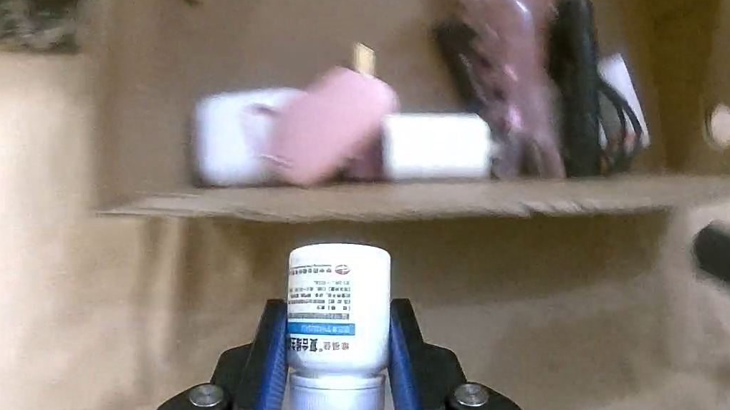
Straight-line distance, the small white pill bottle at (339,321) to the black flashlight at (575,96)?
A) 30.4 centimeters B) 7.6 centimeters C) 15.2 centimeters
C
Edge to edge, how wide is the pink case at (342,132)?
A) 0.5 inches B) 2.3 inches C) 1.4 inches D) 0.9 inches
C
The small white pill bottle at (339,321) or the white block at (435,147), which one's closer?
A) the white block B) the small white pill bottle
B
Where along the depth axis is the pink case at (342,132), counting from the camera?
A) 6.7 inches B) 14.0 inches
A
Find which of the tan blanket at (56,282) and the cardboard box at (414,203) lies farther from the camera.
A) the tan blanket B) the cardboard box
A
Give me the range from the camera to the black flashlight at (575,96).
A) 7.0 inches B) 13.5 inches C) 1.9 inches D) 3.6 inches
A
